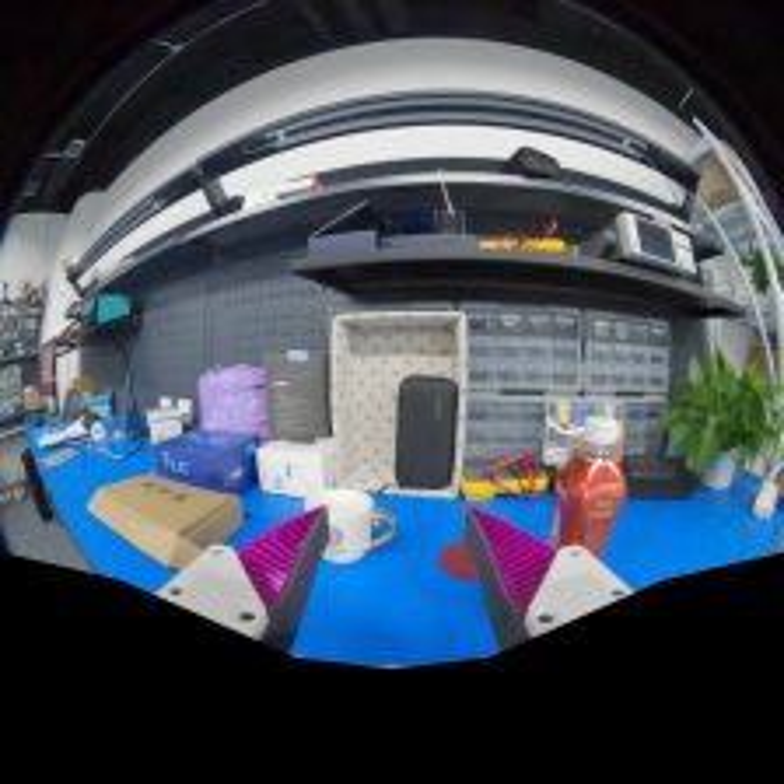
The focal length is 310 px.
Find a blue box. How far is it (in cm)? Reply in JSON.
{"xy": [201, 456], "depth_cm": 46.7}
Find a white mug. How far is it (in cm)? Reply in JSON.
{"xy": [348, 526], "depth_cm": 33.9}
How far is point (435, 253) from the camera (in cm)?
48.1
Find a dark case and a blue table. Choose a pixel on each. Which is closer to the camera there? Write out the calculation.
Dark case: at (425, 428), depth ≈ 55.7 cm
Blue table: at (404, 603), depth ≈ 28.2 cm
Compare the depths: 28.2 < 55.7
Closer to the camera: blue table
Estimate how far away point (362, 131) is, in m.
0.599
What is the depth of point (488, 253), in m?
0.463
